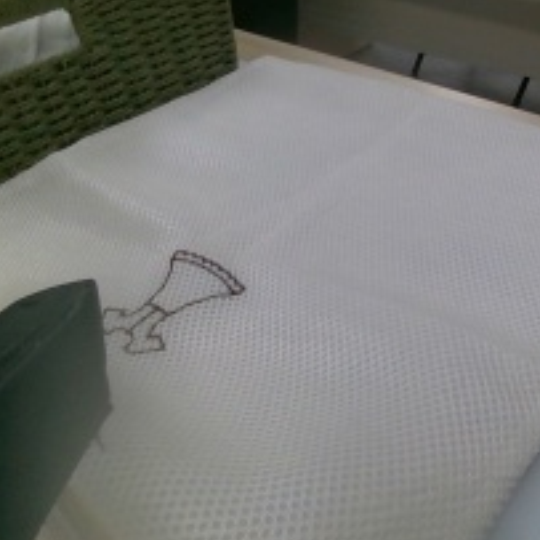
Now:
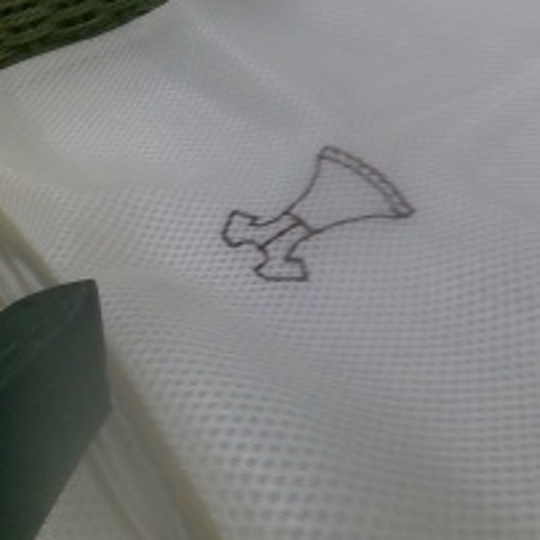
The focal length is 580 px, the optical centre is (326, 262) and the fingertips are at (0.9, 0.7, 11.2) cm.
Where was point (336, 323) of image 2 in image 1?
[190, 378]
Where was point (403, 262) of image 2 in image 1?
[237, 326]
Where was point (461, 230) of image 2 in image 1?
[281, 297]
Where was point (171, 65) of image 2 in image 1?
[52, 205]
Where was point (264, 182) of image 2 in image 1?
[130, 283]
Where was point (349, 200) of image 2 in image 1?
[195, 287]
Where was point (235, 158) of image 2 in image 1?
[106, 268]
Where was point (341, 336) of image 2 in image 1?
[196, 387]
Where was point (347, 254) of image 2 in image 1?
[194, 326]
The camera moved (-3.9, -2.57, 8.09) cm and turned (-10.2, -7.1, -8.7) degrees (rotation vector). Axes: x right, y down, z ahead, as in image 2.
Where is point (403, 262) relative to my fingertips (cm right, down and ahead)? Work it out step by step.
In image 1: (237, 326)
Lens distortion: small
With the camera's turn undone = (237, 326) rotated by (10.2, 7.1, 8.7) degrees = (309, 214)
Shift in x = 309 - 403 = -94 px
Pixels from centre = 309 - 326 = -17 px
Depth = (focal length × move right - pixels from centre × move ahead) / shift = (580 × (-3.9) - (-17) × 8.09) / (-94) = (-2262 - (-137.53)) / (-94) = -2124.47 / (-94) = 22.6 cm
Right of the camera = (x - centre x) × depth / focal length = (403 - 326) × 22.6 / 580 = 3.0 cm
Down from the camera = (y - centre y) × depth / focal length = (262 - 262) × 22.6 / 580 = 0.0 cm
From the fingertips = (right, down, depth) - fingertips = (3.0, 0.0, 22.6) - (0.9, 0.7, 11.2) = (2.1, -0.7, 11.4) cm
Between the fingers? no
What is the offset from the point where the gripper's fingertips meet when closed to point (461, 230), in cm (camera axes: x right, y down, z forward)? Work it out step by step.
In image 1: (281, 297)
Lens distortion: small
With the camera's turn undone = (281, 297) rotated by (10.2, 7.1, 8.7) degrees = (356, 192)
Shift in x = 356 - 461 = -105 px
Pixels from centre = 356 - 326 = 30 px
Depth = (focal length × move right - pixels from centre × move ahead) / shift = (580 × (-3.9) - 30 × 8.09) / (-105) = (-2262 - 242.7) / (-105) = -2504.7 / (-105) = 23.9 cm
Right of the camera = (x - centre x) × depth / focal length = (461 - 326) × 23.9 / 580 = 5.6 cm
Down from the camera = (y - centre y) × depth / focal length = (230 - 262) × 23.9 / 580 = -1.3 cm
From the fingertips = (right, down, depth) - fingertips = (5.6, -1.3, 23.9) - (0.9, 0.7, 11.2) = (4.7, -2.0, 12.7) cm
Between the fingers? no
